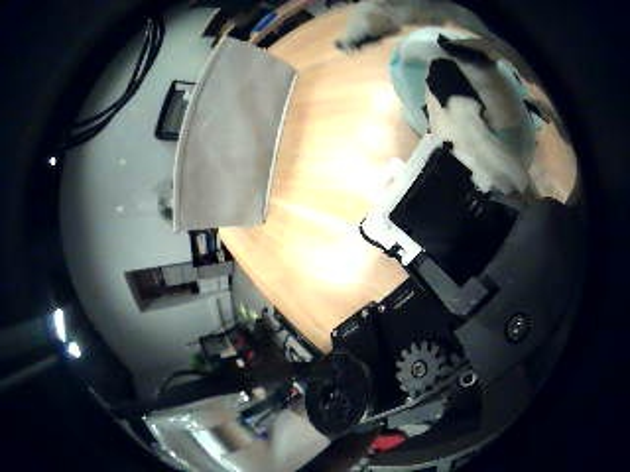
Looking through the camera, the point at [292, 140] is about 21 centimetres away.
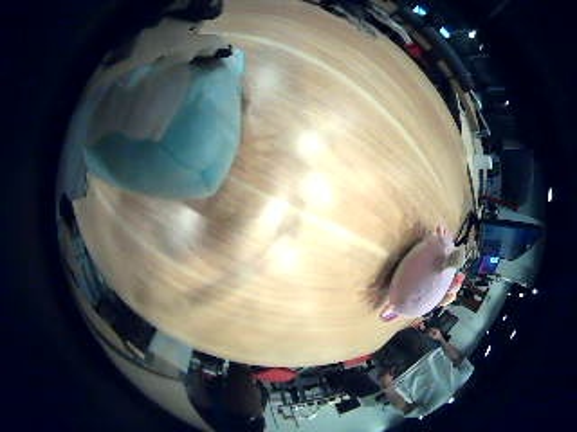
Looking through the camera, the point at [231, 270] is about 12 centimetres away.
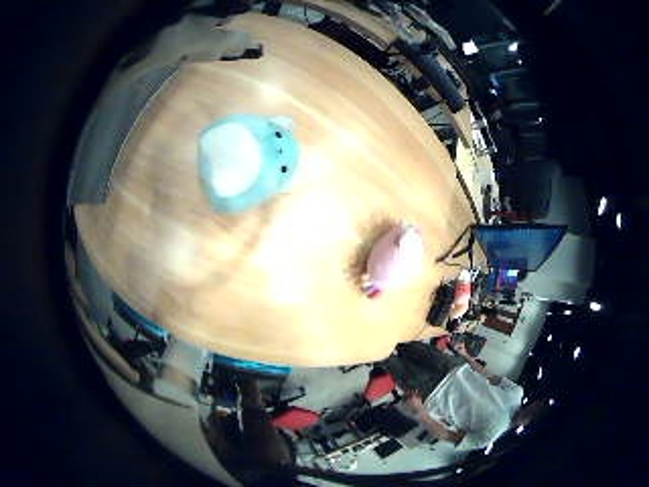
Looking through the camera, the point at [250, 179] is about 14 centimetres away.
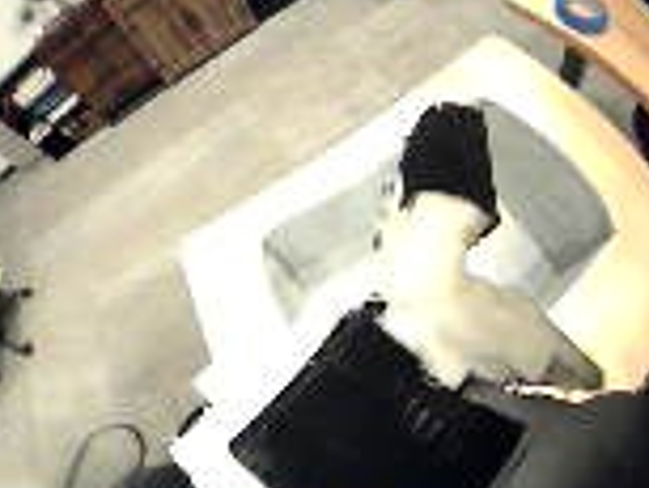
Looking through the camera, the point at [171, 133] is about 171 centimetres away.
